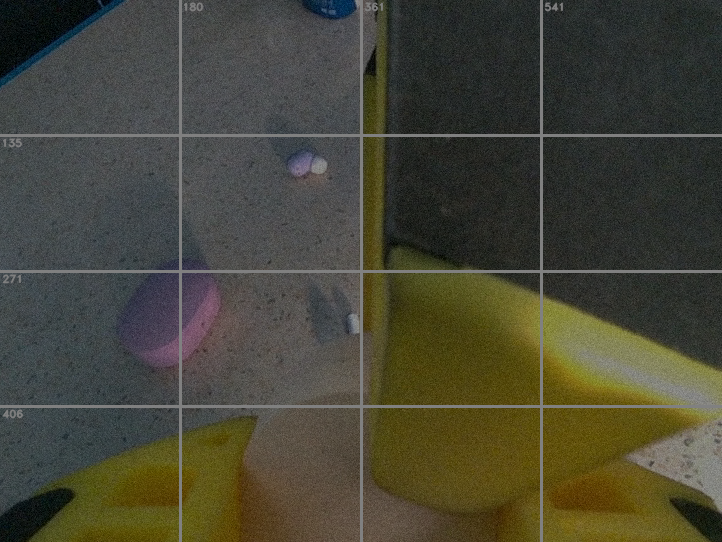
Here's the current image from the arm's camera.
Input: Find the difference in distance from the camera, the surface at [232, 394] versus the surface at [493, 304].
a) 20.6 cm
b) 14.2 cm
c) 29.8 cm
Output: a) 20.6 cm
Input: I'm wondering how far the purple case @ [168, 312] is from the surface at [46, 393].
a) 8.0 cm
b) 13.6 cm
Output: a) 8.0 cm
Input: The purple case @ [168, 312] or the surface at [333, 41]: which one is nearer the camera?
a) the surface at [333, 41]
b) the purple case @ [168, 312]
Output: b) the purple case @ [168, 312]
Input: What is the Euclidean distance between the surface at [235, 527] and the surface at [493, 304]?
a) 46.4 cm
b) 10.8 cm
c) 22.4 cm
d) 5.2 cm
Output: d) 5.2 cm
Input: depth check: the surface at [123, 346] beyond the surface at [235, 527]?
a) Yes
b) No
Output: a) Yes
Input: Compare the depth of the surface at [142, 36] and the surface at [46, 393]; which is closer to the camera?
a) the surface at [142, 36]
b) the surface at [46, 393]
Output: b) the surface at [46, 393]
